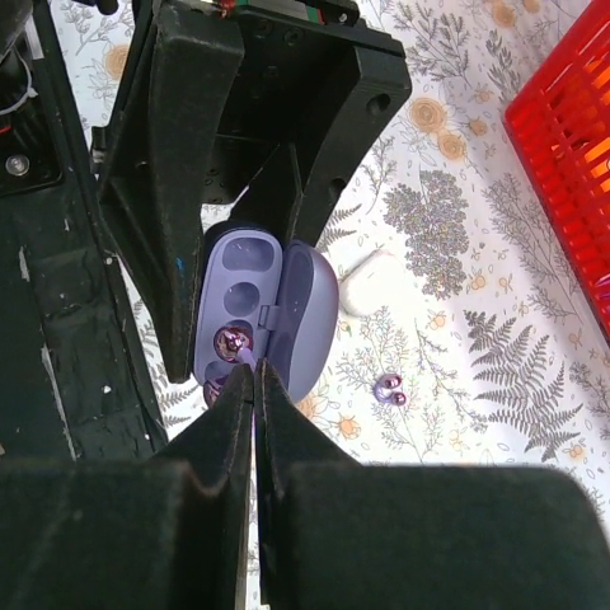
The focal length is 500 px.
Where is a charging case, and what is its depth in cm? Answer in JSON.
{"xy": [275, 292], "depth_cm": 18.0}
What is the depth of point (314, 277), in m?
0.160
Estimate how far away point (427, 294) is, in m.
0.475
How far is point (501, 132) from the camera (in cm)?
51.6
